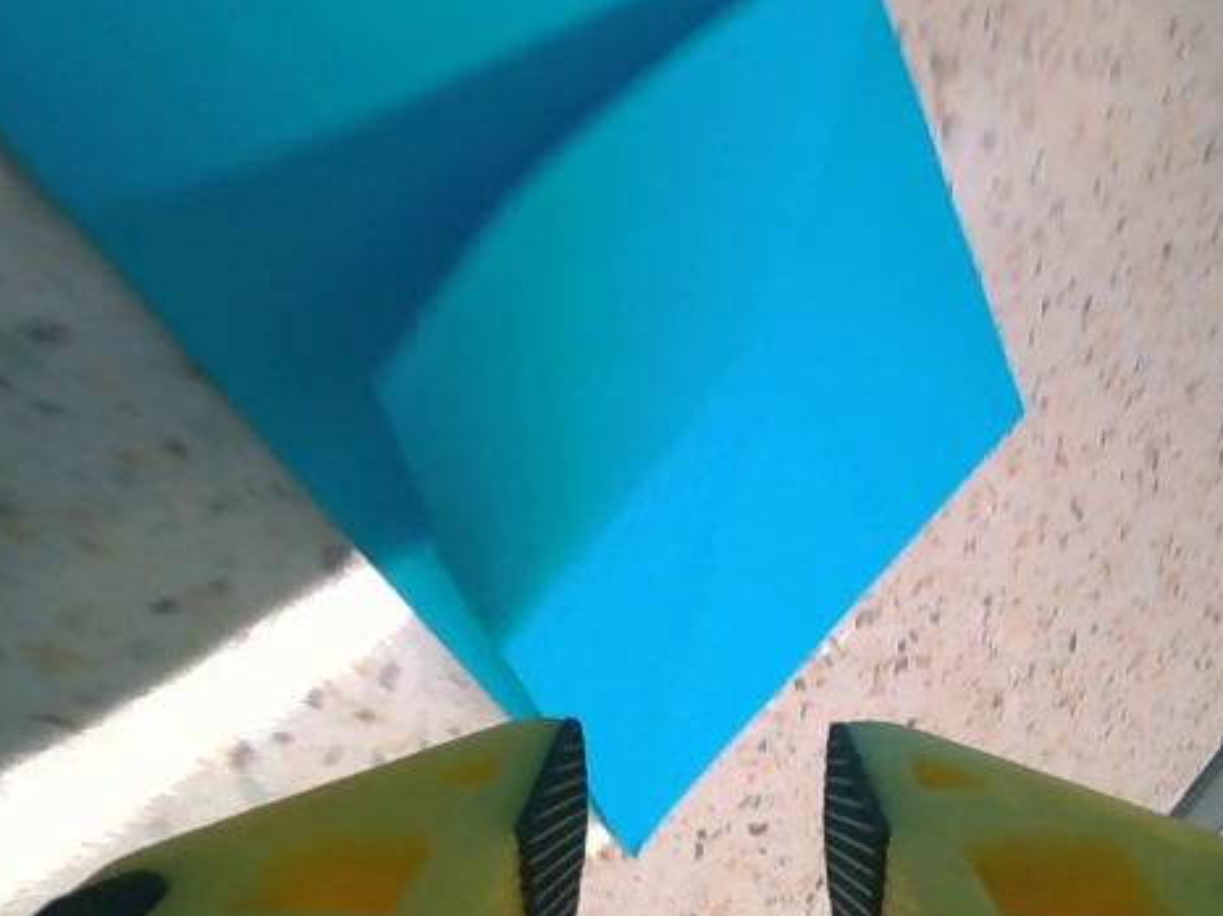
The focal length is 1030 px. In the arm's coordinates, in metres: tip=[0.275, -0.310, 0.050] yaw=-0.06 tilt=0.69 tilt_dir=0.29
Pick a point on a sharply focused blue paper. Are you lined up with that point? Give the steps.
Sharply focused blue paper: pixel (476, 101)
Where the gripper would land if it went straight down: (507, 615)
Offset right in the image ≈ 0.000 m
Offset up in the image ≈ 0.060 m
Image right, in the arm's axes = (cos(yaw), sin(yaw)) = (cos(-0.06), sin(-0.06)) = (0.998, -0.060)
Image up, in the arm's axes = (-sin(yaw), cos(yaw)) = (0.060, 0.998)
Move = offset right × image right + offset up × image up = 0.000 × (0.998, -0.060) + 0.060 × (0.060, 0.998) = (0.004, 0.060) m
Goal = tip + move = (0.275, -0.310) + (0.004, 0.060) = (0.279, -0.250) m
Length of the move = √(0.004² + 0.060²) = 0.060 m
Lined up (within 0.02 m)? 0.060 ≥ 0.02, so no
